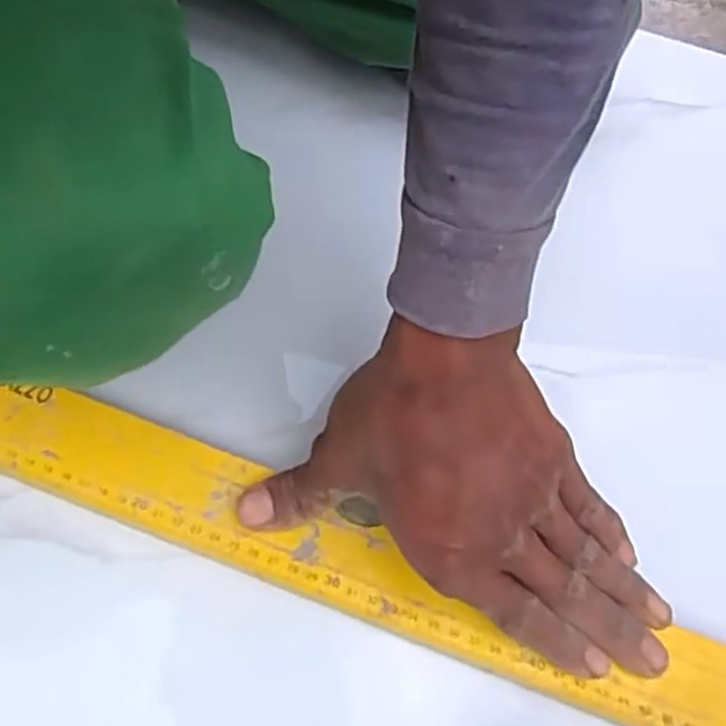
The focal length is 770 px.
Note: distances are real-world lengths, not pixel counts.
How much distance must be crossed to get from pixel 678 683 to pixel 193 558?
235 millimetres

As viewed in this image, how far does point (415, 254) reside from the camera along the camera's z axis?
0.279m

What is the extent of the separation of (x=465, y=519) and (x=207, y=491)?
134 millimetres

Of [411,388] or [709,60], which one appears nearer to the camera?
[411,388]

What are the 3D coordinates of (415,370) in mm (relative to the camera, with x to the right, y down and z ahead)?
(20, 1, 292)

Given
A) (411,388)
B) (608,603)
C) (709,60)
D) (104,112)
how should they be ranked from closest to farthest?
(104,112)
(411,388)
(608,603)
(709,60)

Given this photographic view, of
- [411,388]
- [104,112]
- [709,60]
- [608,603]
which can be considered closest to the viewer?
[104,112]

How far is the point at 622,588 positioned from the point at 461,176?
0.738 feet

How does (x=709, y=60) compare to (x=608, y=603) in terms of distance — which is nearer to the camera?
(x=608, y=603)

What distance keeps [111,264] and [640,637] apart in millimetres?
288

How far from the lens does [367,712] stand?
0.385 meters

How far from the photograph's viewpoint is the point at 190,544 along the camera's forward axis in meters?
0.387

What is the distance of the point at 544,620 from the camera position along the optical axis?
369mm

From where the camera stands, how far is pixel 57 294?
0.831 ft

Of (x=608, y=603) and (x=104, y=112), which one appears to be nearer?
(x=104, y=112)

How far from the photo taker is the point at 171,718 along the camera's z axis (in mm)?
380

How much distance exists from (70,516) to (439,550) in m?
0.196

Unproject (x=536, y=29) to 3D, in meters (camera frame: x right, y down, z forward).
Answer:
(0.056, -0.108, 0.235)

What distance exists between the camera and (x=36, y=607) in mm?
395

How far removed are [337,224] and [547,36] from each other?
0.282 meters

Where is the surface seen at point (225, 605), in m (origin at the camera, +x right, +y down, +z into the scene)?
(-0.067, 0.115, 0.401)

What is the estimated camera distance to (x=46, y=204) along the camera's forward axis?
0.793 feet

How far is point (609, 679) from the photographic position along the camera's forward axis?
375 millimetres
